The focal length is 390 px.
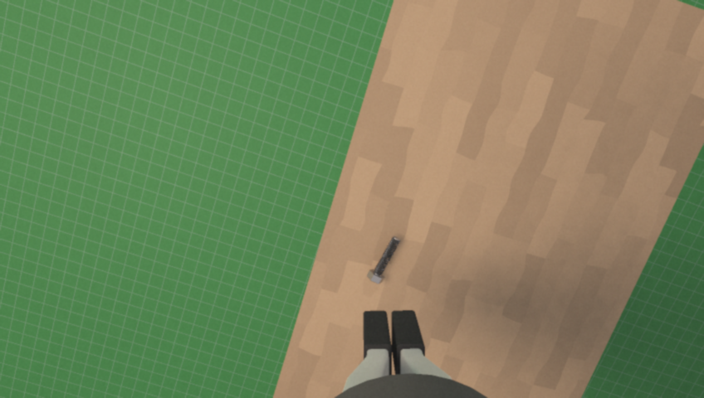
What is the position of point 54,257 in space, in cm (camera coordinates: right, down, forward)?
(-18.7, 3.7, 24.4)

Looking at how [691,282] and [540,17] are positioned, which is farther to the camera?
[691,282]

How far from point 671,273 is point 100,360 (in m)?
0.377

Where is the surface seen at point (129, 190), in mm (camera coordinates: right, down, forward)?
(-135, -5, 236)

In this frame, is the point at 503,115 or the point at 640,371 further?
the point at 640,371

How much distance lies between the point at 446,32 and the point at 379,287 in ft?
0.518

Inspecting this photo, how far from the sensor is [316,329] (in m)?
0.256

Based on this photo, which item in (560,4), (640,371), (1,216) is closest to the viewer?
(560,4)

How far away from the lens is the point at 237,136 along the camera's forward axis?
230 millimetres

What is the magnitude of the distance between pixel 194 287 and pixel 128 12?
16.5 centimetres

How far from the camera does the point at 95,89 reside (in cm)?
22.4

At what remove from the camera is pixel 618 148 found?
9.21 inches

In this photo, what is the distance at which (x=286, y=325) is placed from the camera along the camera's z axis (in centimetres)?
25.5

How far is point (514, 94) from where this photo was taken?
0.227 metres

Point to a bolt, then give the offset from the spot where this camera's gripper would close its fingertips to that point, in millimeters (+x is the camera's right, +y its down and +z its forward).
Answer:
(383, 261), offset (5, -14, 83)

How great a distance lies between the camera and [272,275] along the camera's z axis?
248 mm

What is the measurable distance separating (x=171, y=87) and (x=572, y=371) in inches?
12.36

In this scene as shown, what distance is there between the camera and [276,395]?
265 millimetres
